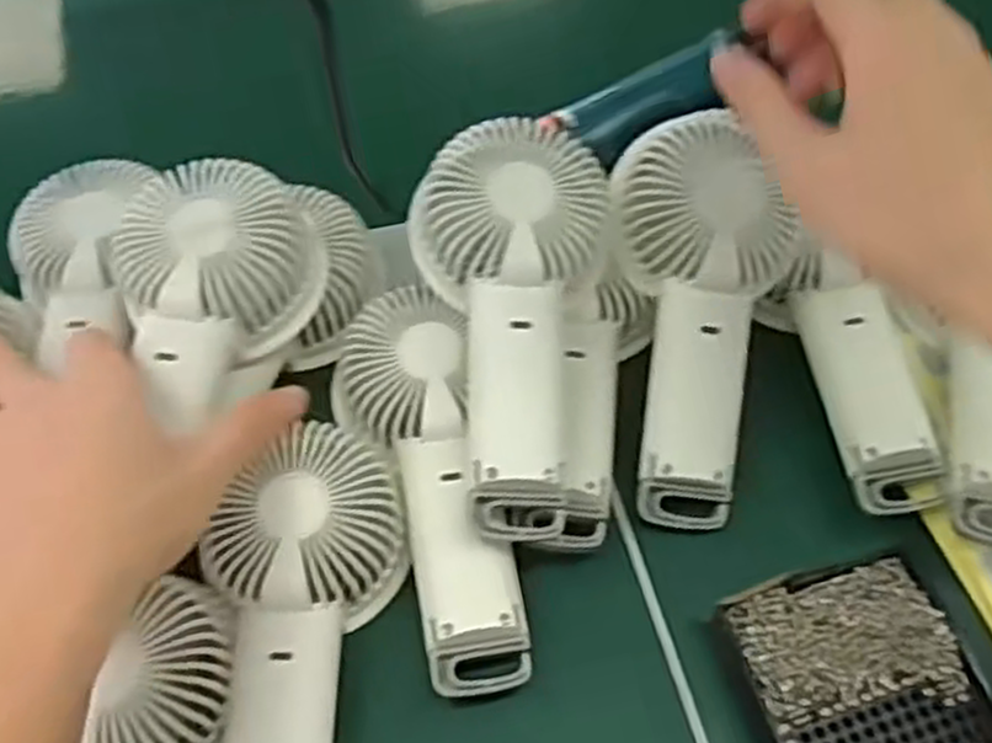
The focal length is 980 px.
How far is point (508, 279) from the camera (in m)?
0.40
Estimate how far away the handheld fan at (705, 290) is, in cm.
43.8
